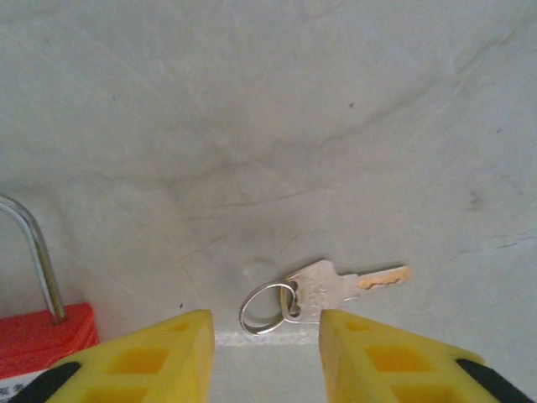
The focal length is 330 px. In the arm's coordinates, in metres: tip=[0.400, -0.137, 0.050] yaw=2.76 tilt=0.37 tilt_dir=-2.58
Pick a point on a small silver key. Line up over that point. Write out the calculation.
Small silver key: pixel (321, 289)
Where the gripper would land: (249, 290)
Gap right in the image: about 0.028 m
Gap up in the image: about -0.002 m
Image right, in the arm's axes = (cos(yaw), sin(yaw)) = (cos(2.76), sin(2.76)) = (-0.928, 0.372)
Image up, in the arm's axes = (-sin(yaw), cos(yaw)) = (-0.372, -0.928)
Move = gap right * image right + gap up * image up = 0.028 * (-0.928, 0.372) + (-0.002) * (-0.372, -0.928) = (-0.025, 0.012) m
Target = tip + move = (0.400, -0.137) + (-0.025, 0.012) = (0.375, -0.125) m
Length of the move = sqrt((-0.025)^2 + 0.012^2) = 0.028 m
Already lined up (within 0.02 m)? 0.028 >= 0.02, so no
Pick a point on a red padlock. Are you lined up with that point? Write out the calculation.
Red padlock: pixel (36, 339)
Where the gripper would land: (249, 290)
Gap right in the image: about -0.064 m
Gap up in the image: about -0.003 m
Image right, in the arm's axes = (cos(yaw), sin(yaw)) = (cos(2.76), sin(2.76)) = (-0.928, 0.372)
Image up, in the arm's axes = (-sin(yaw), cos(yaw)) = (-0.372, -0.928)
Move = gap right * image right + gap up * image up = -0.064 * (-0.928, 0.372) + (-0.003) * (-0.372, -0.928) = (0.061, -0.021) m
Target = tip + move = (0.400, -0.137) + (0.061, -0.021) = (0.461, -0.158) m
Length of the move = sqrt(0.061^2 + (-0.021)^2) = 0.065 m
Lined up (within 0.02 m)? 0.065 >= 0.02, so no
